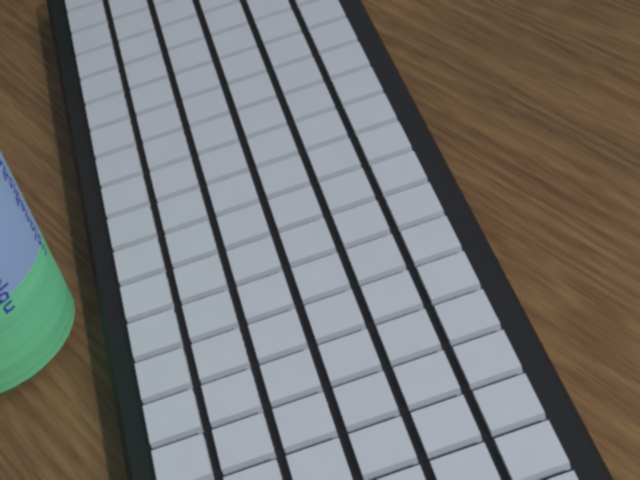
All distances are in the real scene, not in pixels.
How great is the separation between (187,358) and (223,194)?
0.248 ft

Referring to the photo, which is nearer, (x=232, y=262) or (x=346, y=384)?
(x=346, y=384)

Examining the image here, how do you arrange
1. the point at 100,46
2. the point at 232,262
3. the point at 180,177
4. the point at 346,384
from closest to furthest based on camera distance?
1. the point at 346,384
2. the point at 232,262
3. the point at 180,177
4. the point at 100,46

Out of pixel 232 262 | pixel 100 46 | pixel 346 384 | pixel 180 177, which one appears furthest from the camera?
pixel 100 46

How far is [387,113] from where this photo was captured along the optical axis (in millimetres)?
505

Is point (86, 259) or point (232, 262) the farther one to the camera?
point (86, 259)

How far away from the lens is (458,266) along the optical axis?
43.8cm

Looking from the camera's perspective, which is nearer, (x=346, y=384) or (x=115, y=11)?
(x=346, y=384)

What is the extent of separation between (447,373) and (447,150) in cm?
12.6

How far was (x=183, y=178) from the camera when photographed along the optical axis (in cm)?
50.4

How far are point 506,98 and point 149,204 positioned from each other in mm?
140

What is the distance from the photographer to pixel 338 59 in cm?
53.7

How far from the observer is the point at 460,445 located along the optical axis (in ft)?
1.272

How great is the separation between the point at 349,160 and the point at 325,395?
0.349ft

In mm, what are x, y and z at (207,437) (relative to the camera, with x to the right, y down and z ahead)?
(-34, 59, 414)

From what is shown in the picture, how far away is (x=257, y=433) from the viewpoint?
1.332 ft

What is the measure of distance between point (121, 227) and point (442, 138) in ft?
0.404

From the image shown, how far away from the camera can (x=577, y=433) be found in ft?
1.257

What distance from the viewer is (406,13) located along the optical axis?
0.581 m

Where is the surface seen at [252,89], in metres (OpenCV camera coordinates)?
(-0.026, -0.058, 0.536)

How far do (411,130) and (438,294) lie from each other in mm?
89

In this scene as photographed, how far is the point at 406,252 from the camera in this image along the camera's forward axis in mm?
453

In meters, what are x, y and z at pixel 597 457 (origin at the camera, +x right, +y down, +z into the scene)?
(0.076, 0.059, 0.377)
